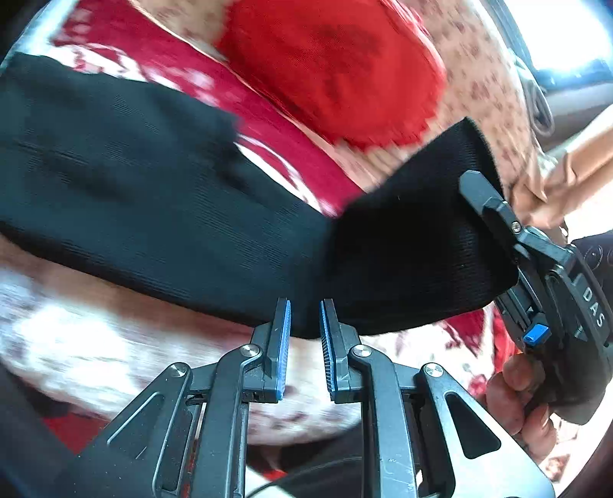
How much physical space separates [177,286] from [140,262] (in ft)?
0.092

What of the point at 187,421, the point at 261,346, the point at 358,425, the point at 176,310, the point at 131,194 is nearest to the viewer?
the point at 187,421

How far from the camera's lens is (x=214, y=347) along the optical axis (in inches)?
6.50

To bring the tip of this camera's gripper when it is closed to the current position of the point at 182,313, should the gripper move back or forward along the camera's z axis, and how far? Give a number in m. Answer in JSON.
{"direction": "forward", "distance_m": 0.025}

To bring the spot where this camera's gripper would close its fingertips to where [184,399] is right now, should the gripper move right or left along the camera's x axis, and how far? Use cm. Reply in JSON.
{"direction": "left", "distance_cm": 3.7}

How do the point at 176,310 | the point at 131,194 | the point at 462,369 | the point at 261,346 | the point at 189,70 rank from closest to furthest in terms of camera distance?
the point at 261,346, the point at 131,194, the point at 176,310, the point at 189,70, the point at 462,369

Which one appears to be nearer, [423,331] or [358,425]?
[358,425]

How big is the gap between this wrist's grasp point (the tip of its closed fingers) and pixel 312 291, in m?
0.070

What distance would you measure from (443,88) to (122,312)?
539 millimetres

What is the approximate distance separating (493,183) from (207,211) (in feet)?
0.605

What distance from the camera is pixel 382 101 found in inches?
12.45

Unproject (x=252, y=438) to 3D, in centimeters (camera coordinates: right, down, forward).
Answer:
(-4.8, 17.8, 16.8)

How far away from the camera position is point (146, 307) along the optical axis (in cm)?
13.8

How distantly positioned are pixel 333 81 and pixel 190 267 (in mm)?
326

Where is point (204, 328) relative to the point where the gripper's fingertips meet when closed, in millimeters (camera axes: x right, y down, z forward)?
(-76, 25, 33)

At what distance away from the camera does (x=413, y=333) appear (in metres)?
0.366

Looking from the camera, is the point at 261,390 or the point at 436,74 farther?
the point at 436,74

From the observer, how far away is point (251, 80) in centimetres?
29.3

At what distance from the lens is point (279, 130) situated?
26.8cm

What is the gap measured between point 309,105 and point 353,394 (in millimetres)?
382

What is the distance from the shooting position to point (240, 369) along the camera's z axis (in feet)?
0.224

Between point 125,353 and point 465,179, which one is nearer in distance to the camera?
point 465,179

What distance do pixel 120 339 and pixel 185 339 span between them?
52 mm

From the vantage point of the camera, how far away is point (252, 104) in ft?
0.810

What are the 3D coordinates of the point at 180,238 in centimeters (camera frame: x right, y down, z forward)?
(-8.0, -0.8, 14.0)

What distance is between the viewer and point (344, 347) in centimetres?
8.4

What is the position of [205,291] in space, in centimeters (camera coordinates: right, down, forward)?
(-6.3, 2.6, 14.2)
